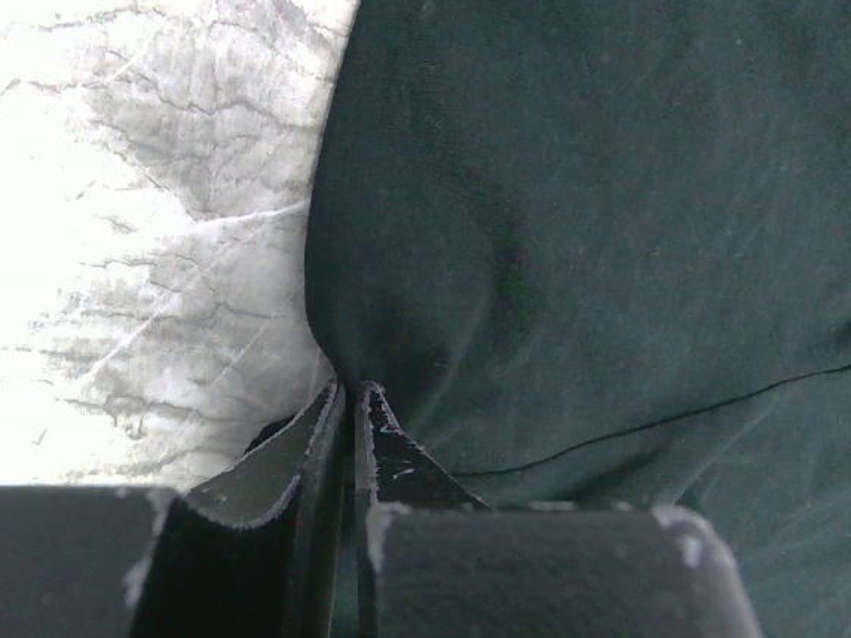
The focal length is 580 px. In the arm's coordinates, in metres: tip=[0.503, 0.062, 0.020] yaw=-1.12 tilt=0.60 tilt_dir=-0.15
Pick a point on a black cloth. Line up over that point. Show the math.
Black cloth: pixel (578, 235)
Going straight down, the gripper lands at: (344, 384)
Error right in the image ≈ 0.069 m
Error up in the image ≈ 0.034 m
Image right, in the arm's axes = (cos(yaw), sin(yaw)) = (cos(-1.12), sin(-1.12)) = (0.436, -0.900)
Image up, in the arm's axes = (-sin(yaw), cos(yaw)) = (0.900, 0.436)
Move = error right × image right + error up × image up = 0.069 × (0.436, -0.900) + 0.034 × (0.900, 0.436) = (0.061, -0.047) m
Target = tip + move = (0.503, 0.062) + (0.061, -0.047) = (0.564, 0.015) m
Distance to move = √(0.061² + (-0.047)²) = 0.077 m
Lined up before moving (within 0.02 m)? 0.077 ≥ 0.02, so no
